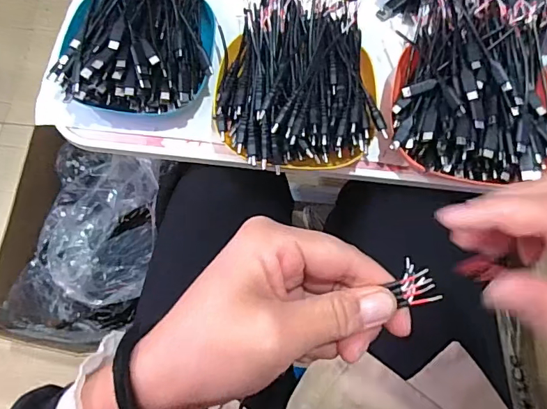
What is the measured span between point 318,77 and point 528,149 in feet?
0.556

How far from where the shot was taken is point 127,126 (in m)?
0.404

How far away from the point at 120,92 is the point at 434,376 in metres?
0.358

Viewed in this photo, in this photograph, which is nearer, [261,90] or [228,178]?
[261,90]

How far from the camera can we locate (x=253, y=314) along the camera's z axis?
195mm

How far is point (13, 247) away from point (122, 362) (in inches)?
22.22

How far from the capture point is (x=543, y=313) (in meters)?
0.199

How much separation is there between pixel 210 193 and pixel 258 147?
8.9cm

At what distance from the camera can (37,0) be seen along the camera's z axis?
1019 millimetres

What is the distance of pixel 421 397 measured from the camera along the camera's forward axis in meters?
0.410

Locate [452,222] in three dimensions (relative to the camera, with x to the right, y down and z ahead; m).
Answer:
(0.081, 0.007, 0.217)

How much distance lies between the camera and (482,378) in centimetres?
41.3

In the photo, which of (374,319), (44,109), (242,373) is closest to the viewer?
(242,373)

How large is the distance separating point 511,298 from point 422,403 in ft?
0.827

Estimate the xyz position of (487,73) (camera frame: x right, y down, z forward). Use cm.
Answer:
(17.1, -10.7, 37.1)

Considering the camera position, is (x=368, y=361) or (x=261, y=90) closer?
(x=261, y=90)

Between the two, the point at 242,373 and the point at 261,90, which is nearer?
the point at 242,373

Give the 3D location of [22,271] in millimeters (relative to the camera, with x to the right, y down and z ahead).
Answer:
(-392, 104, 687)

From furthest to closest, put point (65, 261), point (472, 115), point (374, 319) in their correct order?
point (65, 261) > point (472, 115) > point (374, 319)

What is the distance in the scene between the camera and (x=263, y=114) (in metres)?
0.359

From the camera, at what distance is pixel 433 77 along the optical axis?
0.374 metres

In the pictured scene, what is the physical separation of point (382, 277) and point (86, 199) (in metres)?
0.499

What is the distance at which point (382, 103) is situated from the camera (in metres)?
0.427
